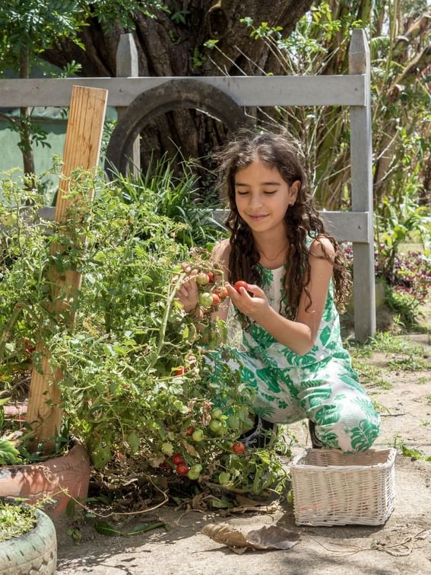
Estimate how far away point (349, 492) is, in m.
2.662
